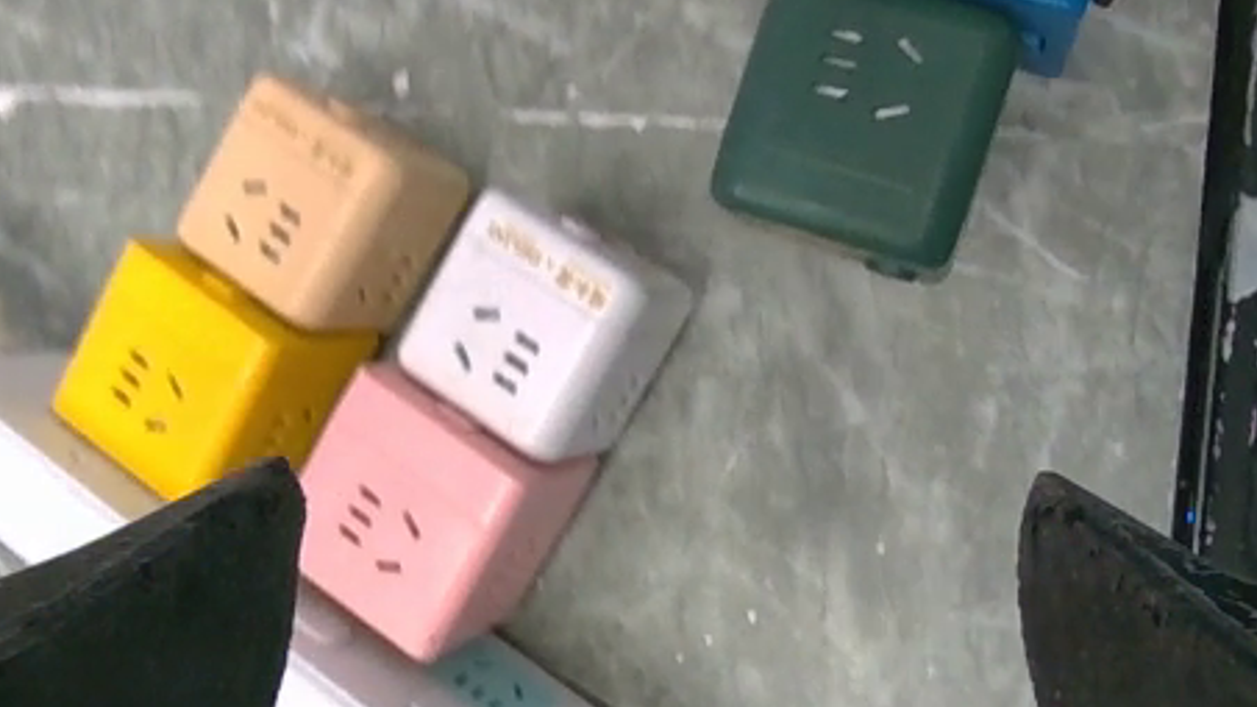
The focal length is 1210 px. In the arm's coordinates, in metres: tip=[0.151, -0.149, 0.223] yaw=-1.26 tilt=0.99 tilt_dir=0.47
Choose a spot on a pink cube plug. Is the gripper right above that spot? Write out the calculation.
Pink cube plug: at (438, 513)
Spot straight below the gripper: (863, 470)
Gap right in the image: about -0.105 m
Gap up in the image: about -0.013 m
Image right, in the arm's axes = (cos(yaw), sin(yaw)) = (cos(-1.26), sin(-1.26)) = (0.306, -0.952)
Image up, in the arm's axes = (-sin(yaw), cos(yaw)) = (0.952, 0.306)
Move = gap right * image right + gap up * image up = -0.105 * (0.306, -0.952) + (-0.013) * (0.952, 0.306) = (-0.045, 0.096) m
New position = tip + move = (0.151, -0.149) + (-0.045, 0.096) = (0.106, -0.053) m
Distance to move = sqrt((-0.045)^2 + 0.096^2) = 0.106 m
Lined up (within 0.02 m)? 0.106 >= 0.02, so no
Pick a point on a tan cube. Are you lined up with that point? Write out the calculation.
Tan cube: at (321, 201)
Spot straight below the gripper: (863, 470)
Gap right in the image: about -0.146 m
Gap up in the image: about 0.074 m
Image right, in the arm's axes = (cos(yaw), sin(yaw)) = (cos(-1.26), sin(-1.26)) = (0.306, -0.952)
Image up, in the arm's axes = (-sin(yaw), cos(yaw)) = (0.952, 0.306)
Move = gap right * image right + gap up * image up = -0.146 * (0.306, -0.952) + 0.074 * (0.952, 0.306) = (0.026, 0.162) m
New position = tip + move = (0.151, -0.149) + (0.026, 0.162) = (0.177, 0.013) m
Distance to move = sqrt(0.026^2 + 0.162^2) = 0.164 m
Lined up (within 0.02 m)? 0.164 >= 0.02, so no
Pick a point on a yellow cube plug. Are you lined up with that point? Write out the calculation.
Yellow cube plug: at (196, 368)
Spot straight below the gripper: (863, 470)
Gap right in the image: about -0.181 m
Gap up in the image: about 0.026 m
Image right, in the arm's axes = (cos(yaw), sin(yaw)) = (cos(-1.26), sin(-1.26)) = (0.306, -0.952)
Image up, in the arm's axes = (-sin(yaw), cos(yaw)) = (0.952, 0.306)
Move = gap right * image right + gap up * image up = -0.181 * (0.306, -0.952) + 0.026 * (0.952, 0.306) = (-0.031, 0.180) m
New position = tip + move = (0.151, -0.149) + (-0.031, 0.180) = (0.120, 0.031) m
Distance to move = sqrt((-0.031)^2 + 0.180^2) = 0.183 m
Lined up (within 0.02 m)? 0.183 >= 0.02, so no
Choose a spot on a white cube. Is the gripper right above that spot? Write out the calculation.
White cube: at (540, 318)
Spot straight below the gripper: (863, 470)
Gap right in the image: about -0.080 m
Gap up in the image: about 0.040 m
Image right, in the arm's axes = (cos(yaw), sin(yaw)) = (cos(-1.26), sin(-1.26)) = (0.306, -0.952)
Image up, in the arm's axes = (-sin(yaw), cos(yaw)) = (0.952, 0.306)
Move = gap right * image right + gap up * image up = -0.080 * (0.306, -0.952) + 0.040 * (0.952, 0.306) = (0.014, 0.088) m
New position = tip + move = (0.151, -0.149) + (0.014, 0.088) = (0.165, -0.061) m
Distance to move = sqrt(0.014^2 + 0.088^2) = 0.089 m
Lined up (within 0.02 m)? 0.089 >= 0.02, so no
